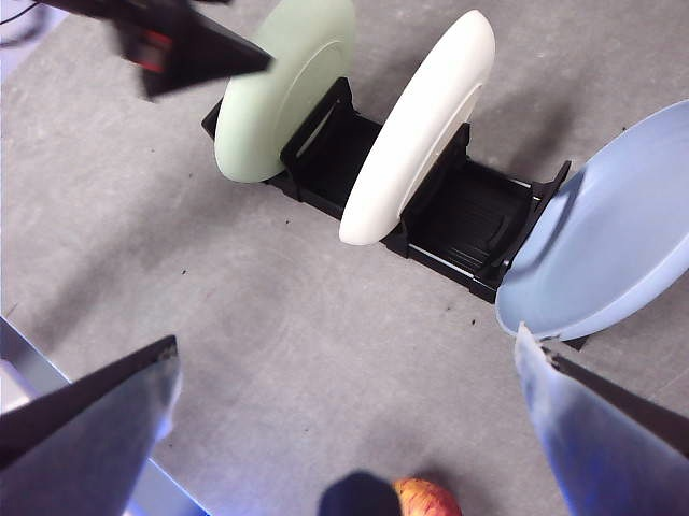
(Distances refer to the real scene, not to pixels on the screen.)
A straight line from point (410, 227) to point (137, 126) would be 39.2 cm long.
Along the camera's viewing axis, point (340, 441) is 40.6 cm out.
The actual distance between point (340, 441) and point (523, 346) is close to 32.6 cm.
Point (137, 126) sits 61.2 cm from the camera.
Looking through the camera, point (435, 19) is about 57.0 cm away.
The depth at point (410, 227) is 43.6 cm.
